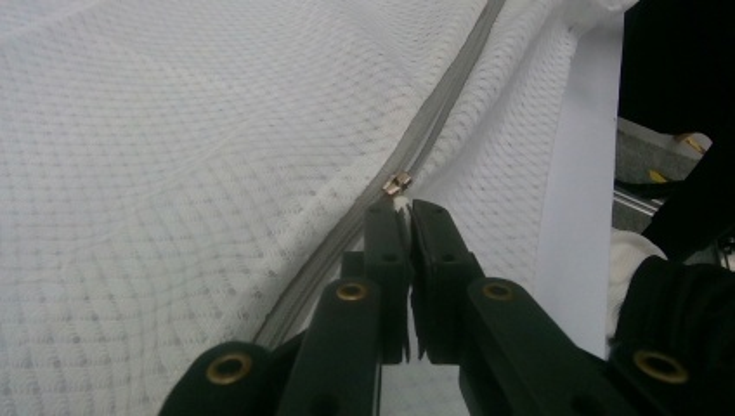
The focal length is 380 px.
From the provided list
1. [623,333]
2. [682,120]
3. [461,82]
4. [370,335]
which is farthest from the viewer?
[682,120]

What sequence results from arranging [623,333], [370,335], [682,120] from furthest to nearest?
1. [682,120]
2. [623,333]
3. [370,335]

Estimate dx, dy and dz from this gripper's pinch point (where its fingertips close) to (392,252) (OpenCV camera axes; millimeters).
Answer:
(-4, 2, -31)

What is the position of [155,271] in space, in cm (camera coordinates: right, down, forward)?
(-8.0, 2.4, 14.0)

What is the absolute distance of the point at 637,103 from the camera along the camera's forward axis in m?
1.305

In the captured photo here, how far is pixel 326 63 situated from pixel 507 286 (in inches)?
7.18

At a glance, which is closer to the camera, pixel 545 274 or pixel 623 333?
pixel 545 274

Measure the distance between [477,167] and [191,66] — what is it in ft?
0.538

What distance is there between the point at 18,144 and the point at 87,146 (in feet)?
0.084

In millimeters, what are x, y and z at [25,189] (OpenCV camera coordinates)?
(-137, -7, 149)

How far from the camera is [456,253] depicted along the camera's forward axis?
79 mm

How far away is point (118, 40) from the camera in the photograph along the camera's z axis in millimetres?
208

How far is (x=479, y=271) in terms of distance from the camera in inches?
3.01

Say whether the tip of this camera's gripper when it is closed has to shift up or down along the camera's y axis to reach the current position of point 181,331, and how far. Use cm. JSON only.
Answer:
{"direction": "down", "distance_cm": 2.9}

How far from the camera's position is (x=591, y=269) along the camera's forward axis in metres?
0.180

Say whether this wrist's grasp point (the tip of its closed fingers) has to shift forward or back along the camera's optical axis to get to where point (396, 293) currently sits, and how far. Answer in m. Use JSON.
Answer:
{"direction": "back", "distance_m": 0.035}

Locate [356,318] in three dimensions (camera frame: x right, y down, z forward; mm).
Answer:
(-2, 19, 65)

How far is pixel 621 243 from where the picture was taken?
0.319 m

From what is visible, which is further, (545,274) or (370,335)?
(545,274)

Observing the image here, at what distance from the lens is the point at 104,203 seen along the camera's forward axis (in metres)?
0.152

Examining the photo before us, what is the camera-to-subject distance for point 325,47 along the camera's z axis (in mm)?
226

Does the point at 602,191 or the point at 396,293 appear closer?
the point at 396,293

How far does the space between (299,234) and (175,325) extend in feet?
0.148

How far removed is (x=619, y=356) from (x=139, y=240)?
15.6 cm

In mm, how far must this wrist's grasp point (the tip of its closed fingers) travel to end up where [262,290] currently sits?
46

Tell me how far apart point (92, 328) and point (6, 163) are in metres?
0.086

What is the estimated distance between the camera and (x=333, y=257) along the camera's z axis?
0.411 feet
